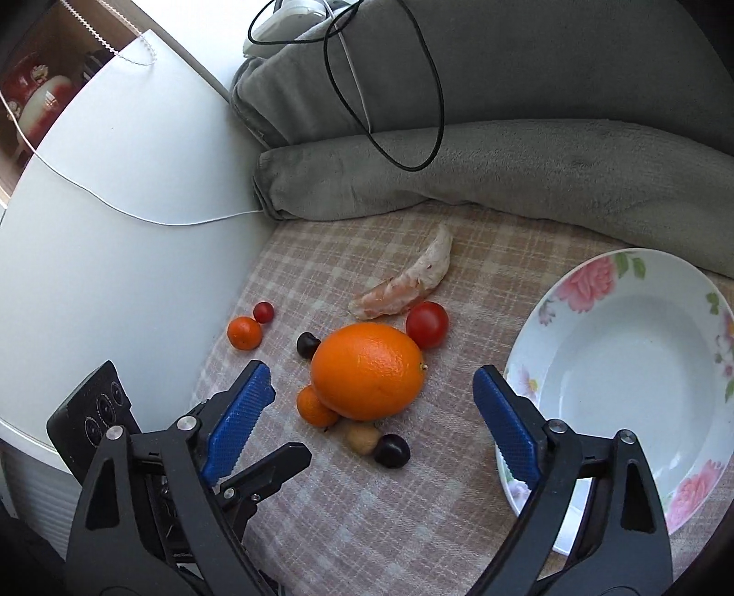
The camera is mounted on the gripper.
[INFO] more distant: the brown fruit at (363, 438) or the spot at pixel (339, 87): the spot at pixel (339, 87)
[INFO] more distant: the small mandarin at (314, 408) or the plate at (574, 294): the small mandarin
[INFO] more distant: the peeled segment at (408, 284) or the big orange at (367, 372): the peeled segment
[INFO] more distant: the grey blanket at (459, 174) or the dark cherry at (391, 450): the grey blanket
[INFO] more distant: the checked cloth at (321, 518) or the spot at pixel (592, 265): the checked cloth at (321, 518)
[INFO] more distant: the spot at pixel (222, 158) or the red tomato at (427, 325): the spot at pixel (222, 158)
